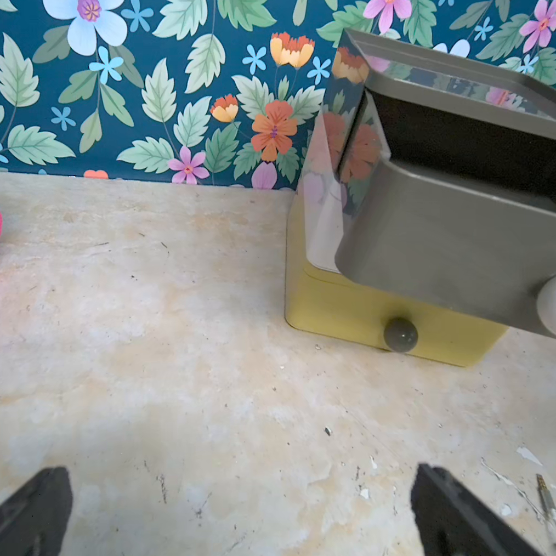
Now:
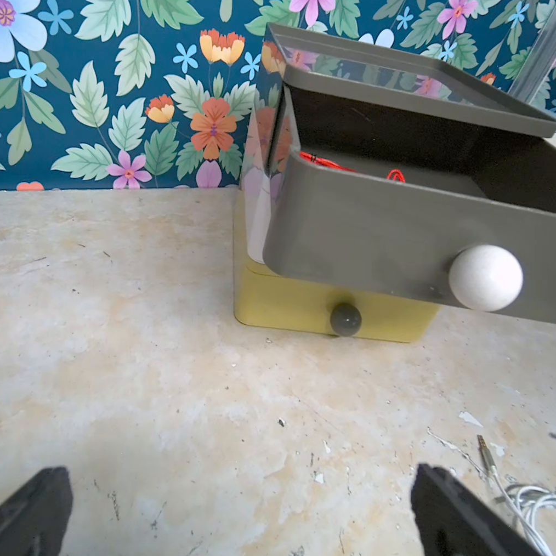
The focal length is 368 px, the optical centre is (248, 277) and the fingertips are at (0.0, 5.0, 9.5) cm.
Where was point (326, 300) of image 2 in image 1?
[381, 313]
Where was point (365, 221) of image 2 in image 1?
[452, 235]
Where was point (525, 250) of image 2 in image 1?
out of view
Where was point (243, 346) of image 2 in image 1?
[292, 349]
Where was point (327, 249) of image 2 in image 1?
[408, 260]
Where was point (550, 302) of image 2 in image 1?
out of view
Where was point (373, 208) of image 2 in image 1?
[463, 221]
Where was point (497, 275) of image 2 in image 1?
out of view
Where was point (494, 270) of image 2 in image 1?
out of view
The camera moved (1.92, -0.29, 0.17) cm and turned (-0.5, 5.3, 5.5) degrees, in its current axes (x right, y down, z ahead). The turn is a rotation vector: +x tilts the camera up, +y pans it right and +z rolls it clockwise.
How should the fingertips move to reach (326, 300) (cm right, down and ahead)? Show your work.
Match in image 1: (381, 313)
Lens distortion: small
With the camera's turn undone = (381, 313) rotated by (0.5, -5.3, -5.5) degrees = (346, 298)
Shift in x = 346 - 326 = 20 px
Pixels from centre = 346 - 248 = 98 px
Depth = (focal length * move right - pixels from centre * move ahead) / shift = (368 * 1.92 - 98 * 0.17) / 20 = (706.56 - 16.66) / 20 = 689.9 / 20 = 34.5 cm
Right of the camera ~ 7.3 cm
Down from the camera ~ 2.0 cm
From the fingertips = (right, down, depth) - fingertips = (7.3, 2.0, 34.5) - (0.0, 5.0, 9.5) = (7.3, -3.0, 25.0) cm
Between the fingers? no
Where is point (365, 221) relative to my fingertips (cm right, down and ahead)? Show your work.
Match in image 1: (452, 235)
Lens distortion: small
With the camera's turn undone = (452, 235) rotated by (0.5, -5.3, -5.5) degrees = (405, 217)
Shift in x = 405 - 365 = 40 px
Pixels from centre = 405 - 248 = 157 px
Depth = (focal length * move right - pixels from centre * move ahead) / shift = (368 * 1.92 - 157 * 0.17) / 40 = (706.56 - 26.69) / 40 = 679.87 / 40 = 17.0 cm
Right of the camera ~ 5.4 cm
Down from the camera ~ -2.4 cm
From the fingertips = (right, down, depth) - fingertips = (5.4, -2.4, 17.0) - (0.0, 5.0, 9.5) = (5.4, -7.4, 7.5) cm
Between the fingers? no
